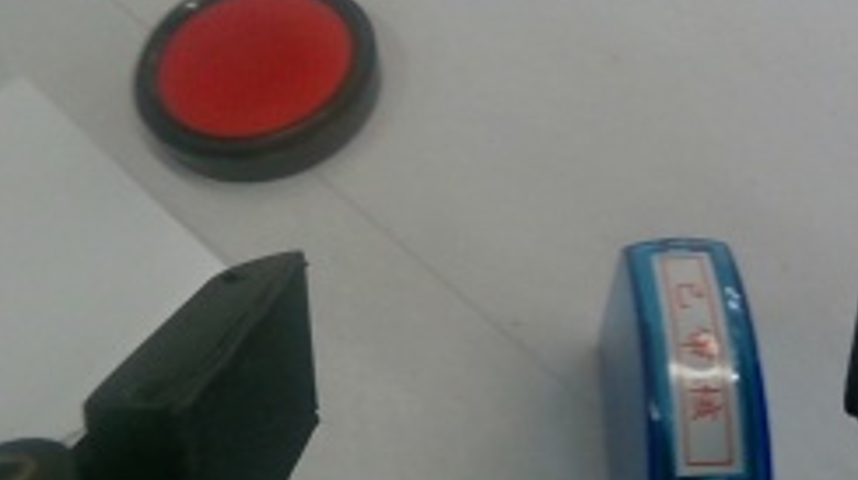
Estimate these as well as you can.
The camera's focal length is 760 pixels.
- the red-lettered white label @ (698,341) overall length (mm): 36
- required jaw opening for the red-lettered white label @ (698,341) (mm): 10
- viewer distance to the red-lettered white label @ (698,341) (mm): 122
